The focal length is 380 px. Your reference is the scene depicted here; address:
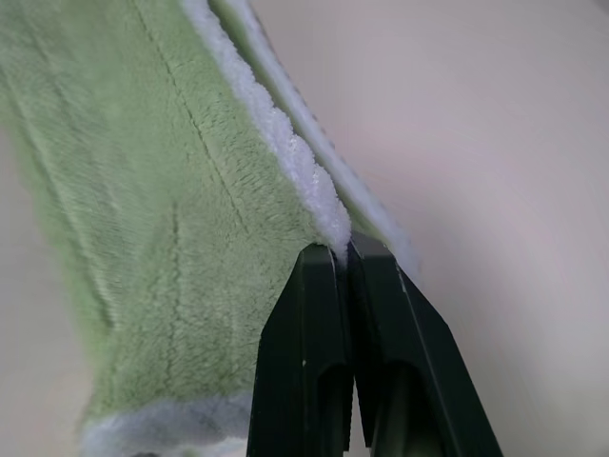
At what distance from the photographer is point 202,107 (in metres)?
0.112

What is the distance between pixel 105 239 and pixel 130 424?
0.170 feet

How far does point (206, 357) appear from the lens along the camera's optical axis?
0.281ft

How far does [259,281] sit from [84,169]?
0.226ft

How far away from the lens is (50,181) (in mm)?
115

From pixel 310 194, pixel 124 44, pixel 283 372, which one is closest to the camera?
pixel 283 372

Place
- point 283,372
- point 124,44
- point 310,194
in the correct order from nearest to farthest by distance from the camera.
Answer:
point 283,372 → point 310,194 → point 124,44

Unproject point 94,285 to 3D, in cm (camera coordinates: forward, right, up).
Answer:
(10.0, -5.5, -1.5)

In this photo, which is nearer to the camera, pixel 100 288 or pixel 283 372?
pixel 283 372

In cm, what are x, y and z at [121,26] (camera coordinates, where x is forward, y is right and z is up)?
(12.9, -6.2, 7.0)

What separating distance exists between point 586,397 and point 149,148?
185 mm

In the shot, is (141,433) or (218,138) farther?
(218,138)

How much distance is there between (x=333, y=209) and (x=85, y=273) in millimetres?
70

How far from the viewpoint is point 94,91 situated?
0.126m

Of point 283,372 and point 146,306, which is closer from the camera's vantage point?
point 283,372

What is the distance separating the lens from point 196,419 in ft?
0.260

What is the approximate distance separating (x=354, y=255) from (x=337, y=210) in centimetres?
1.4

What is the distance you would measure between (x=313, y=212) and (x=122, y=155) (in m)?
0.068

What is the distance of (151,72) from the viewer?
4.79 inches

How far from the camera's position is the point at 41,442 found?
8.4 cm

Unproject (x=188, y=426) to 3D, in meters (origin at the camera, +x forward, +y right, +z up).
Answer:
(0.079, -0.024, -0.042)

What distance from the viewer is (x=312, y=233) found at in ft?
0.293

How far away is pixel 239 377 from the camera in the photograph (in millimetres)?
81
